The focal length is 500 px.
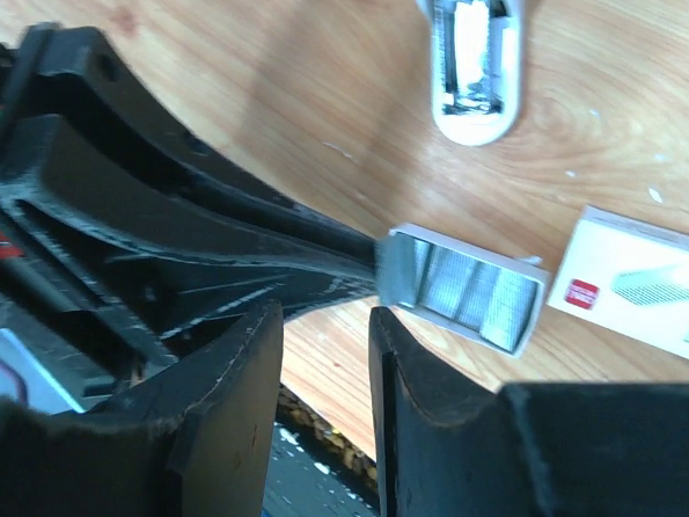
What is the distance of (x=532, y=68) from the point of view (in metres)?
0.156

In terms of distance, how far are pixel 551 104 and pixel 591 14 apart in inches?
1.07

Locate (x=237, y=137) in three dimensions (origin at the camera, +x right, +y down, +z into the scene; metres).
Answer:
(-0.048, -0.054, 0.222)

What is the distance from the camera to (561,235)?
6.50 inches

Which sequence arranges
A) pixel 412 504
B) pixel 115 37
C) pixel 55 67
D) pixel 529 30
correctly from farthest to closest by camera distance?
pixel 115 37 > pixel 529 30 > pixel 55 67 > pixel 412 504

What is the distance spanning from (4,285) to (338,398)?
0.150 metres

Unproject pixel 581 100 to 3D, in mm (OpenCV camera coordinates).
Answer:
(73, -49, 152)

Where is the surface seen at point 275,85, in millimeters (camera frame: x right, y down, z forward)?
(-29, -72, 205)

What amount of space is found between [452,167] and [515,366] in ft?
0.254

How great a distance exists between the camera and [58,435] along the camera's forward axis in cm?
4.0

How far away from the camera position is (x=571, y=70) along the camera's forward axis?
15.1cm

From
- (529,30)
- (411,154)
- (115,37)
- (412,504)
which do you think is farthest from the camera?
(115,37)

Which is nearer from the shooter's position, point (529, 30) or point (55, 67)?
point (55, 67)

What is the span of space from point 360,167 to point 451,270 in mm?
55

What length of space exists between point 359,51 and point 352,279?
8.5 centimetres

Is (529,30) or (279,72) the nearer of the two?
(529,30)

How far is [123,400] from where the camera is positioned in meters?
0.075

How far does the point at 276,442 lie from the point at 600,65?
22.2 centimetres

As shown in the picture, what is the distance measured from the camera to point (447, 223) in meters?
0.184

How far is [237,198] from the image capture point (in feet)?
0.510

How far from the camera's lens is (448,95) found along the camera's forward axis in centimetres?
16.0

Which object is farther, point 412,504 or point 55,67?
point 55,67

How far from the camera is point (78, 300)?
0.440 ft
